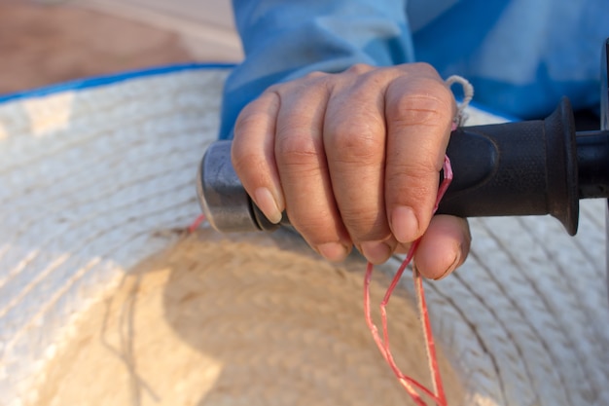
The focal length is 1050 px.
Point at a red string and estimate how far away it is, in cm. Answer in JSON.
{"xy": [423, 315], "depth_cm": 41.3}
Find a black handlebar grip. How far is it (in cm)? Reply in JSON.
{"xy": [472, 189], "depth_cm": 37.9}
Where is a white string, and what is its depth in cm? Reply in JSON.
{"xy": [465, 100], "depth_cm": 42.4}
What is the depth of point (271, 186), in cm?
40.4
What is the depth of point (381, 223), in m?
0.397
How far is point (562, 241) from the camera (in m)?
0.504
